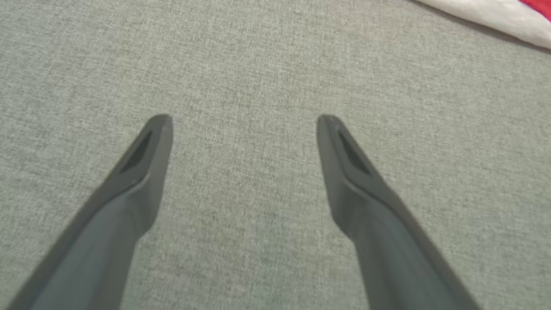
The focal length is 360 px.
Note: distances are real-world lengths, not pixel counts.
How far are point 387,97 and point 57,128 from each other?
0.149 metres

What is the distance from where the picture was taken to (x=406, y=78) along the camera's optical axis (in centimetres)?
18.7

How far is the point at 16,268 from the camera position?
0.115 meters

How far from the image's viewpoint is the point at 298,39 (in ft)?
0.603

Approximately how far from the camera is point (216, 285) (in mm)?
129

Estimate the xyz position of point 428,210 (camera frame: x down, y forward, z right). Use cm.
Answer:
(2.2, 15.8, 6.2)

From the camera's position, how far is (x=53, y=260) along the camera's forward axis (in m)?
0.062

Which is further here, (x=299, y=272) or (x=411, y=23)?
(x=411, y=23)

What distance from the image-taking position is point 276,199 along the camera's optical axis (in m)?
0.145

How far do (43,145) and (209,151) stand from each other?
0.065 meters

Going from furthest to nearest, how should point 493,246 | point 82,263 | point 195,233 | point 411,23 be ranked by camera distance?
point 411,23
point 493,246
point 195,233
point 82,263

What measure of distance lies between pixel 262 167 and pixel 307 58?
6.5 centimetres

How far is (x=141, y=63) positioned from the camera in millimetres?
156

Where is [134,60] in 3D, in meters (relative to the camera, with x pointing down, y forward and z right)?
(-0.043, 0.155, -0.065)

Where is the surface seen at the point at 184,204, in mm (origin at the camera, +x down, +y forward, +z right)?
(18, 136, -34)

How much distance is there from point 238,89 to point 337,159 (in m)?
0.085

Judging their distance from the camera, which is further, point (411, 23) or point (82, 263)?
point (411, 23)

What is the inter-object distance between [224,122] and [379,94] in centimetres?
7.8

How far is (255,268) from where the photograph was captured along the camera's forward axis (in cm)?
13.4

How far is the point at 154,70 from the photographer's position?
155 mm

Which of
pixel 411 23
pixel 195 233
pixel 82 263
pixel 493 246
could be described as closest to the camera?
pixel 82 263

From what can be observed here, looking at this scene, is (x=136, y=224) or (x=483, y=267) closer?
(x=136, y=224)

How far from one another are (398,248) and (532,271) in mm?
121
